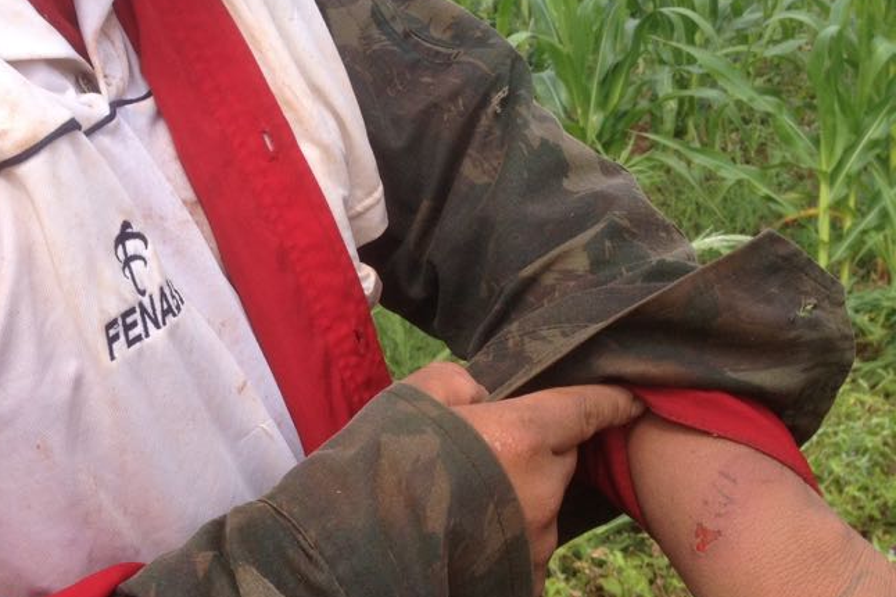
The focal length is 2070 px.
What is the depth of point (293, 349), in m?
1.029
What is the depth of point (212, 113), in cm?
104.0
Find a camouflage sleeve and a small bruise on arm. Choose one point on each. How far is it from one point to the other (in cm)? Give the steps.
Camouflage sleeve: pixel (545, 215), depth ~ 108.7 cm
Small bruise on arm: pixel (716, 513), depth ~ 98.8 cm
Offset in the image plane ~ 15.9 cm
Depth offset = 108.7 - 98.8 = 9.9 cm
Total distance = sqrt(offset in the image plane**2 + depth offset**2) = sqrt(15.9**2 + 9.9**2) = 18.7 cm
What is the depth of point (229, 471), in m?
0.991
